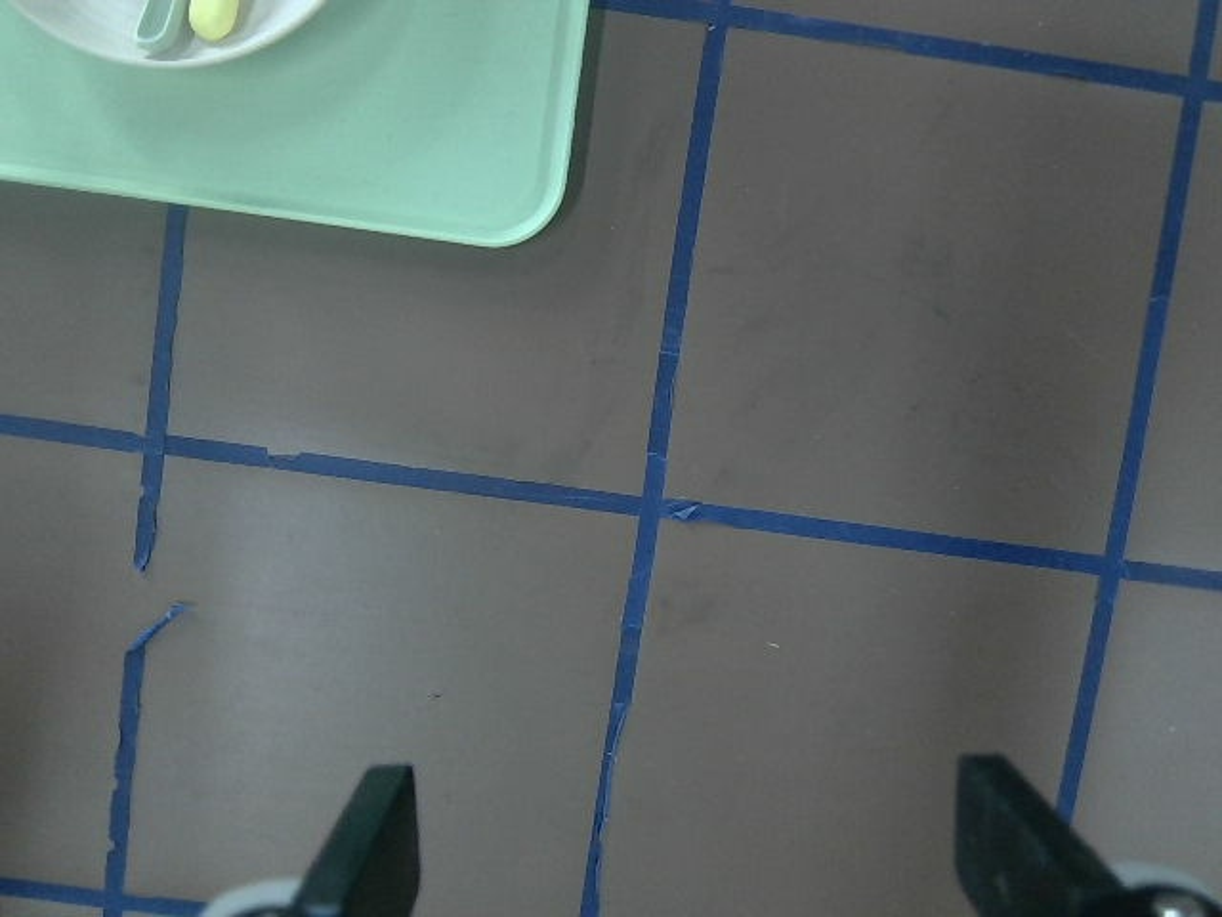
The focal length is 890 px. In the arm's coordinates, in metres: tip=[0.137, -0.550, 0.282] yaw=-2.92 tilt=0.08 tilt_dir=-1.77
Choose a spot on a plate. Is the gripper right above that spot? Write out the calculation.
Plate: at (100, 27)
Where the gripper would land: (625, 560)
Offset right in the picture ≈ -0.241 m
Offset up in the picture ≈ 0.260 m
Picture right, in the arm's axes = (cos(yaw), sin(yaw)) = (cos(-2.92), sin(-2.92)) = (-0.976, -0.220)
Picture up, in the arm's axes = (-sin(yaw), cos(yaw)) = (0.220, -0.976)
Move = offset right · picture right + offset up · picture up = -0.241 · (-0.976, -0.220) + 0.260 · (0.220, -0.976) = (0.292, -0.201) m
New position = tip + move = (0.137, -0.550) + (0.292, -0.201) = (0.429, -0.751) m
Length of the move = √(0.292² + (-0.201)²) = 0.354 m
Lined up (within 0.02 m)? 0.354 ≥ 0.02, so no
